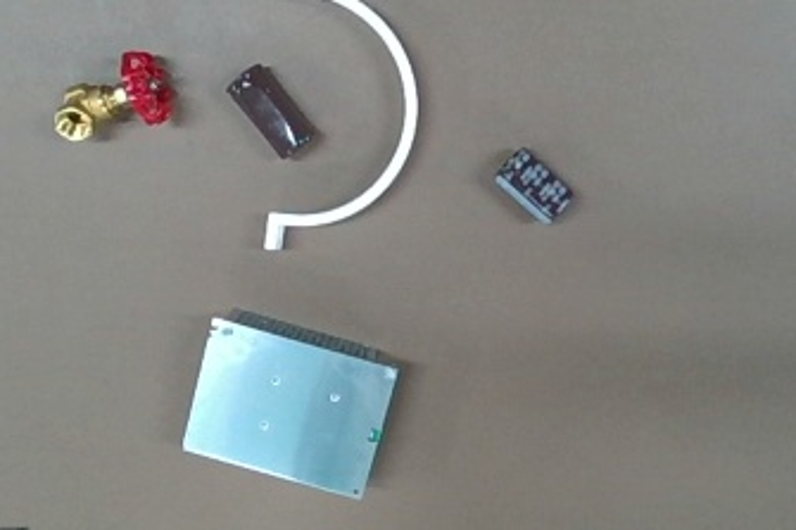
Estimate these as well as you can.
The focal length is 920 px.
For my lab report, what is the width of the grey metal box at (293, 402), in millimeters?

129 millimeters.

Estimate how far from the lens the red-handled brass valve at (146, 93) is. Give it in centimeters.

59.9 centimeters.

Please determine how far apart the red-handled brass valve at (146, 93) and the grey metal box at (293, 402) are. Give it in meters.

0.228 meters.

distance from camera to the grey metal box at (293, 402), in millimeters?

627 millimeters.

